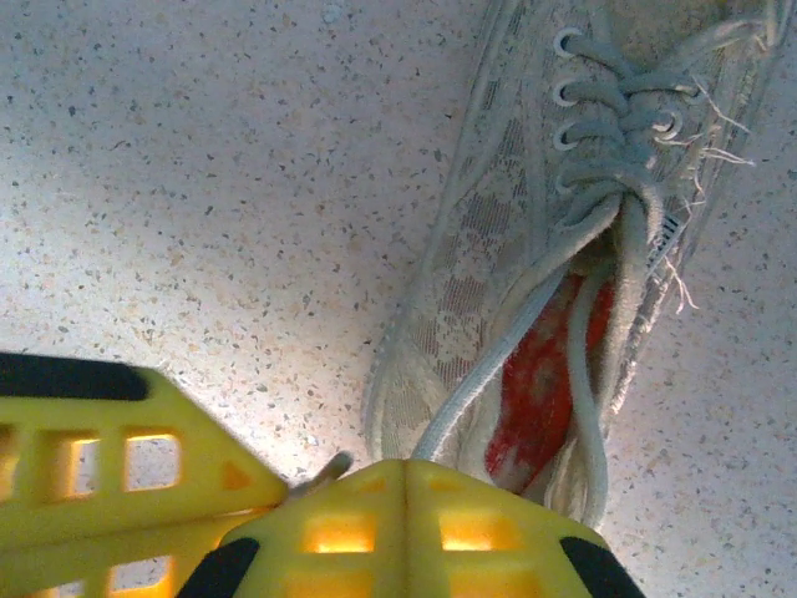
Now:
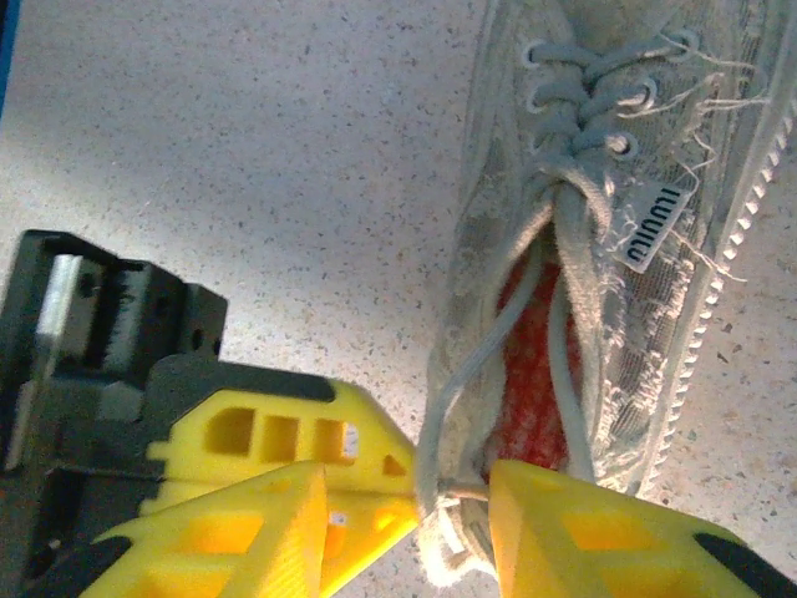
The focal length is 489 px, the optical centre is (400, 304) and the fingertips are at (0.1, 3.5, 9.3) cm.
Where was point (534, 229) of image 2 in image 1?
[597, 233]
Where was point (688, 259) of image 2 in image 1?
[667, 282]
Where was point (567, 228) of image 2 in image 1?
[636, 243]
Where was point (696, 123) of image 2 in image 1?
[696, 165]
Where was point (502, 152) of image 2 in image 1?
[519, 135]
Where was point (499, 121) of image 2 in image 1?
[522, 101]
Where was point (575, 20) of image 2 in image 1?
[610, 24]
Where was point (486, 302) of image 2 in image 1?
[513, 295]
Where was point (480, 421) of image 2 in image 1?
[483, 417]
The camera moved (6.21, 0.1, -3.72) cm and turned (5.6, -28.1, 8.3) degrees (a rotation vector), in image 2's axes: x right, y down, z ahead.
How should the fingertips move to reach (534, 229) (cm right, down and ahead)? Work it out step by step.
Match in image 1: (597, 233)
Lens distortion: small
With the camera's turn undone = (597, 233) rotated by (-5.6, 28.1, -8.3) degrees = (958, 201)
Shift in x = 958 - 534 = 424 px
Pixels from centre = 958 - 400 = 558 px
Depth = (focal length * move right - pixels from centre * move ahead) / shift = (489 * 6.21 - 558 * (-3.72)) / 424 = (3036.69 - (-2075.76)) / 424 = 5112.45 / 424 = 12.1 cm
Right of the camera = (x - centre x) * depth / focal length = (534 - 400) * 12.1 / 489 = 3.3 cm
Down from the camera = (y - centre y) * depth / focal length = (229 - 304) * 12.1 / 489 = -1.9 cm
Offset = (right, down, depth) - fingertips = (3.3, -1.9, 12.1) - (0.1, 3.5, 9.3) = (3.2, -5.4, 2.8) cm
Would the fingertips close on that exact spot? no
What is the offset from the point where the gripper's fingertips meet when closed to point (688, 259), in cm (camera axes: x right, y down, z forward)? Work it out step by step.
Match in image 1: (667, 282)
Lens distortion: small
With the camera's turn undone = (667, 282) rotated by (-5.6, 28.1, -8.3) degrees = (1133, 247)
Shift in x = 1133 - 688 = 445 px
Pixels from centre = 1133 - 400 = 733 px
Depth = (focal length * move right - pixels from centre * move ahead) / shift = (489 * 6.21 - 733 * (-3.72)) / 445 = (3036.69 - (-2726.76)) / 445 = 5763.45 / 445 = 13.0 cm
Right of the camera = (x - centre x) * depth / focal length = (688 - 400) * 13.0 / 489 = 7.7 cm
Down from the camera = (y - centre y) * depth / focal length = (259 - 304) * 13.0 / 489 = -1.2 cm
Offset = (right, down, depth) - fingertips = (7.7, -1.2, 13.0) - (0.1, 3.5, 9.3) = (7.6, -4.7, 3.7) cm
Would the fingertips close on that exact spot? no
